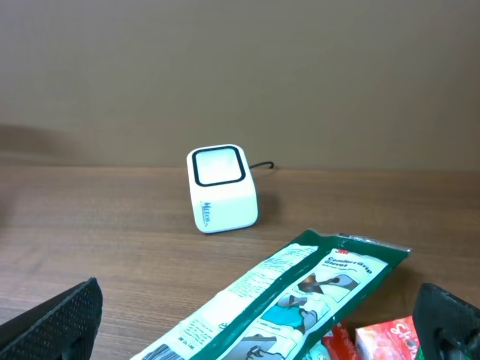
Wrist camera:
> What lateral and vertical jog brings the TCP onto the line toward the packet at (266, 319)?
0.6 cm to the right, 14.9 cm down
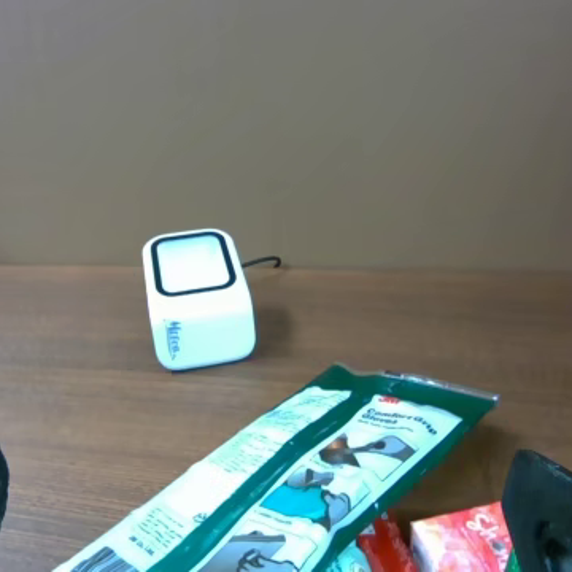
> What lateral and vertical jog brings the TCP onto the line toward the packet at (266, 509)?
0.5 cm to the right, 14.9 cm down
